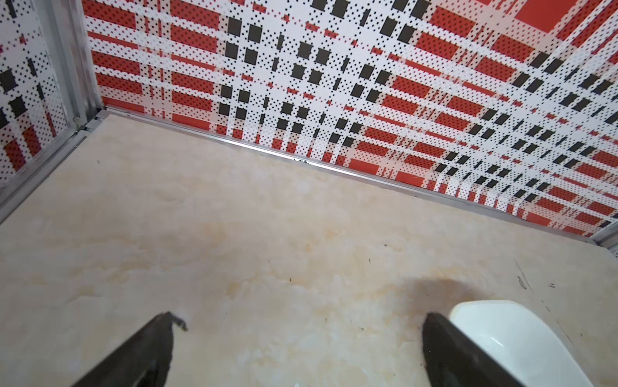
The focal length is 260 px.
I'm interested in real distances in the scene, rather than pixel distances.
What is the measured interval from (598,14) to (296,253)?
54.7 centimetres

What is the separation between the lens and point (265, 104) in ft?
1.538

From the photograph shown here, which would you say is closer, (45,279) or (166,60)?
(45,279)

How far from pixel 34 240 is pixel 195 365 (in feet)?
0.707

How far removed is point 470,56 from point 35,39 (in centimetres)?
63.7

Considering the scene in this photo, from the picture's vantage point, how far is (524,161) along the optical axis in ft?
1.903

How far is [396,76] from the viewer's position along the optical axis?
44.5 cm

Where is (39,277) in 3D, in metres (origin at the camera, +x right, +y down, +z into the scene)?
(-0.269, 0.078, 0.250)

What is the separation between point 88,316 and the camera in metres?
0.245

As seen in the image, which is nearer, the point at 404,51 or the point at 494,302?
the point at 494,302

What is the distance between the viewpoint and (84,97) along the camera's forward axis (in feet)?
1.334

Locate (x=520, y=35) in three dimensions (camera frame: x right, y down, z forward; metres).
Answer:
(0.328, -0.231, 0.411)

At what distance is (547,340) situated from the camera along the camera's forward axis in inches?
13.08

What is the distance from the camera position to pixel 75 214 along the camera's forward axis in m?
0.301

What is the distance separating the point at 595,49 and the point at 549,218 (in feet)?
1.334

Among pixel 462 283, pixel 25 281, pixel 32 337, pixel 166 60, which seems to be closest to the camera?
pixel 32 337

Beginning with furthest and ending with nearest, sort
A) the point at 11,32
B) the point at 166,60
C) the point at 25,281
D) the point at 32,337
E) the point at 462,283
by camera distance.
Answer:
the point at 462,283
the point at 166,60
the point at 11,32
the point at 25,281
the point at 32,337

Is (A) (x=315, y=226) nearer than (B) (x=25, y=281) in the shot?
No

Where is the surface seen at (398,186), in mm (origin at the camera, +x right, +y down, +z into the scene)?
(189, -17, 570)

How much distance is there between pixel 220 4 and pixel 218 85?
0.118m

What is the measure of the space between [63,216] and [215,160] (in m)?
0.209

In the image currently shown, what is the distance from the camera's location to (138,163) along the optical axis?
1.245 ft

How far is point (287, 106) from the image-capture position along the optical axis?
1.556 feet
